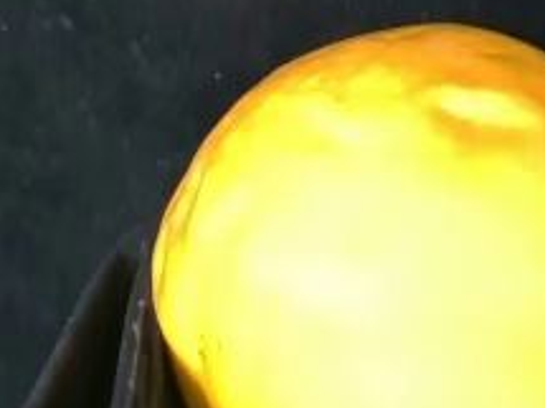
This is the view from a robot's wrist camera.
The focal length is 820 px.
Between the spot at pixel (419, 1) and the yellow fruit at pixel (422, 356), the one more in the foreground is the yellow fruit at pixel (422, 356).
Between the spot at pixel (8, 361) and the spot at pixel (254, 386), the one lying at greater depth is the spot at pixel (8, 361).
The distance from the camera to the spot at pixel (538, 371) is 7.6cm.
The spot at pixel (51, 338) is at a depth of 14.8cm.
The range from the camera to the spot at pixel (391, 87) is 9.1cm.
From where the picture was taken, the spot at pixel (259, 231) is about 8.7cm away.
